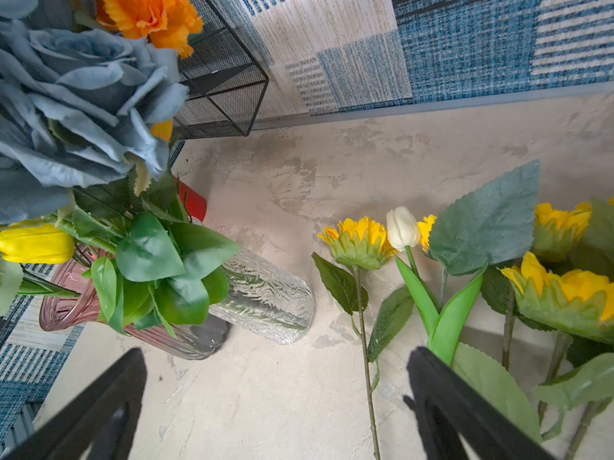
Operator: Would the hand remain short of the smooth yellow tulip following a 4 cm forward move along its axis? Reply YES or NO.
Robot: YES
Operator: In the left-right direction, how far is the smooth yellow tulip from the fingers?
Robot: About 17.3 cm left.
